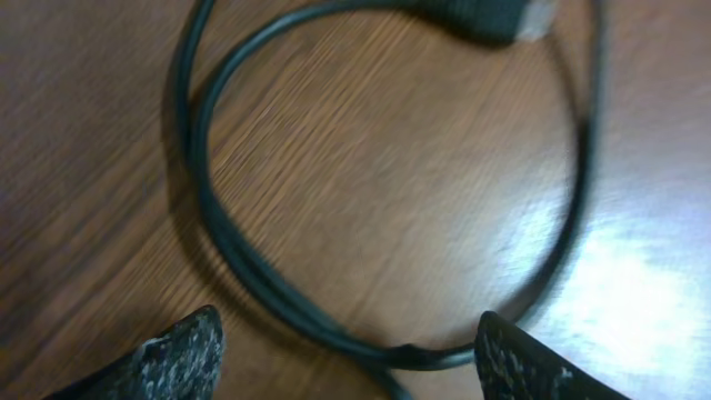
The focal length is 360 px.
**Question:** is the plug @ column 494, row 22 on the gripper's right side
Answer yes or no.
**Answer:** yes

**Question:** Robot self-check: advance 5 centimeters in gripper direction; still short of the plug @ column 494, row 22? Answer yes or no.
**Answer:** yes

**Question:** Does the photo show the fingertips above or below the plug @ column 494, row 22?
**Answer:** below

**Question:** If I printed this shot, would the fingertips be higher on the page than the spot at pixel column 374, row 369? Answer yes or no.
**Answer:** yes

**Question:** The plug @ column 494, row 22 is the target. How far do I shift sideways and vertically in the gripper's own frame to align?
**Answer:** 6.1 centimeters to the right; 7.3 centimeters up

